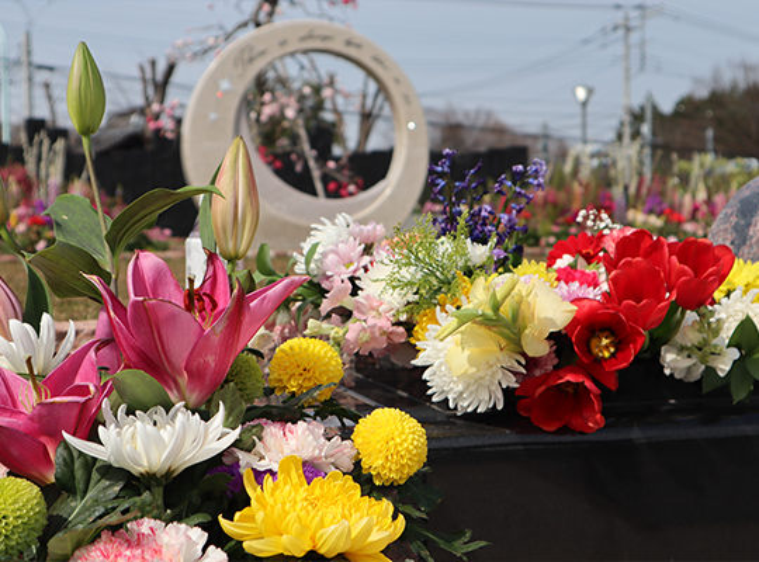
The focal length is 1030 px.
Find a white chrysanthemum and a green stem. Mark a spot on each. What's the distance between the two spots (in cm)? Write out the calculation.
White chrysanthemum: pixel (158, 440), depth ~ 62.9 cm
Green stem: pixel (100, 210), depth ~ 73.7 cm
Difference across the image ~ 16.1 cm
Depth difference = 73.7 - 62.9 = 10.8 cm
Distance = sqrt(difference across the image**2 + depth difference**2) = sqrt(16.1**2 + 10.8**2) = 19.4 cm
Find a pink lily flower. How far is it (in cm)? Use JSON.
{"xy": [186, 325], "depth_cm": 66.8}
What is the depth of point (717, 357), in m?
0.991
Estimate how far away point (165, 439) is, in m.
0.634
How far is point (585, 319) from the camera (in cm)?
93.5
